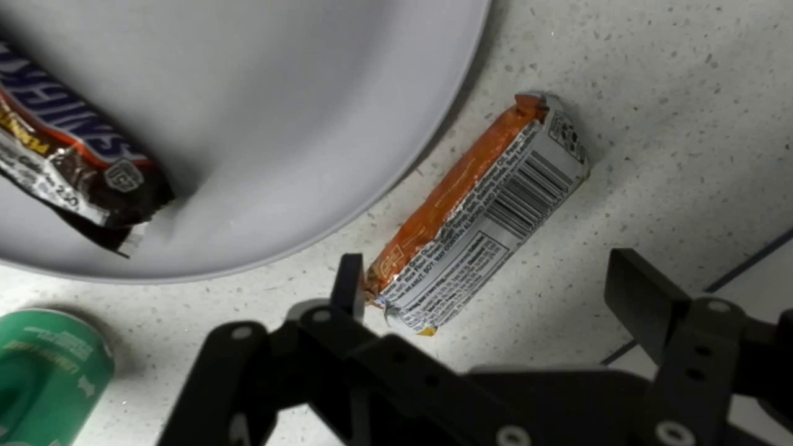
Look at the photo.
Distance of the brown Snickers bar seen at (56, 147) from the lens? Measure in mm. 154 millimetres
